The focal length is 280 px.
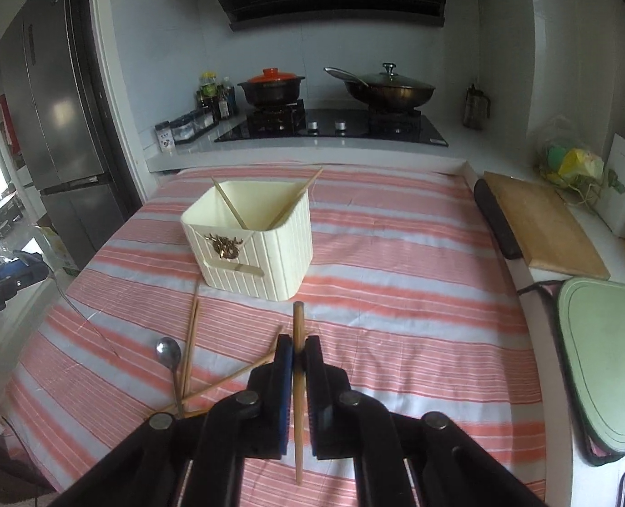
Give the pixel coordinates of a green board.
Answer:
(607, 363)

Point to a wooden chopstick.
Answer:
(298,390)

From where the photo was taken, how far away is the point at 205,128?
102.7cm

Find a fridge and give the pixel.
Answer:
(61, 104)

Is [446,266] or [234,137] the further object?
[234,137]

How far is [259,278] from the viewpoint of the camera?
375mm

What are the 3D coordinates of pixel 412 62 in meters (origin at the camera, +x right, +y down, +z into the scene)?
(0.444, -0.831, 0.948)

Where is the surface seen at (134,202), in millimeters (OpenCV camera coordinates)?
(-673, -205, 898)

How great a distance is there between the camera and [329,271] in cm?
43.6

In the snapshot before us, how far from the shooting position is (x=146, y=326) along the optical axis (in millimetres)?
371

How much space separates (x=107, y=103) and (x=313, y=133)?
0.706 metres

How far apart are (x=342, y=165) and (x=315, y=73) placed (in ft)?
2.162

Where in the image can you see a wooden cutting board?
[543,227]

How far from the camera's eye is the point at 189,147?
2.864 ft

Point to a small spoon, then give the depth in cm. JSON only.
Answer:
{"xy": [170, 354], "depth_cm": 32.6}

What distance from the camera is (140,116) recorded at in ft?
2.525

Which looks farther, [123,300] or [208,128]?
[208,128]

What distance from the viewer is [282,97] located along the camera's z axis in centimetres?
89.5

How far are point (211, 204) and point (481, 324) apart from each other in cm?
44.9

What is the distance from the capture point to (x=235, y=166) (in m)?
0.804

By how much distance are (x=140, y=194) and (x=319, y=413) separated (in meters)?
1.051
